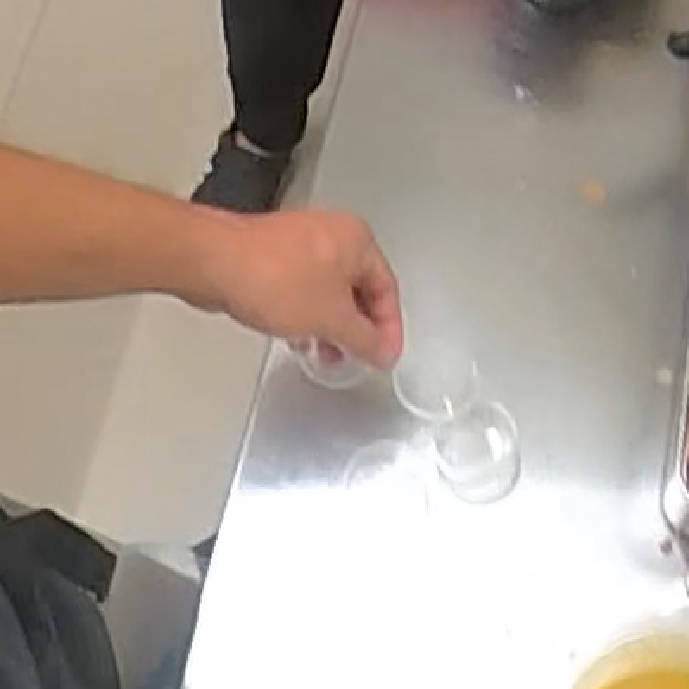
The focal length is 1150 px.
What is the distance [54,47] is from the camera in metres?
1.903

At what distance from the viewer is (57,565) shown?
19.98 inches

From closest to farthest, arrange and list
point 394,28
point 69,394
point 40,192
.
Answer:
point 40,192
point 394,28
point 69,394

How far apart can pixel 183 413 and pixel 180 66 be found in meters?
0.736

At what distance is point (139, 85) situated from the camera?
1.922m

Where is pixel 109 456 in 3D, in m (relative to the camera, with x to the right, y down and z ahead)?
(-0.277, 0.135, 1.392)

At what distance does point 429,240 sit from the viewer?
124.5 cm

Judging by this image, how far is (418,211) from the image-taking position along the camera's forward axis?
1258 millimetres

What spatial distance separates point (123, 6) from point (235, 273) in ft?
4.604

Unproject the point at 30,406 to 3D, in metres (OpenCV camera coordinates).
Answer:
(-0.365, 0.075, 1.386)

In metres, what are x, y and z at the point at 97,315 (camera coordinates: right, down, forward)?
(-0.278, -0.032, 1.347)

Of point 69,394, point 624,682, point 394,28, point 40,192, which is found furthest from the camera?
point 69,394

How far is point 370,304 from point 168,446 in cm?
81.0

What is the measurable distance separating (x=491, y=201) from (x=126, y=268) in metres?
0.714

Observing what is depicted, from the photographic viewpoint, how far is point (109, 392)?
138.1 centimetres

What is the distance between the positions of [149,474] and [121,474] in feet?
0.104

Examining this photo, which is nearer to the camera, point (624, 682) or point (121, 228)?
point (121, 228)

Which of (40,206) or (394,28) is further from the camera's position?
(394,28)

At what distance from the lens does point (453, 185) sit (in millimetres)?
1212

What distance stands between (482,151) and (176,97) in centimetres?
87.8

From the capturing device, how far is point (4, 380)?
1.374 m

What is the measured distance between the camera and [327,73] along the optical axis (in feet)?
4.447

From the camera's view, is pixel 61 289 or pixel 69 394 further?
pixel 69 394
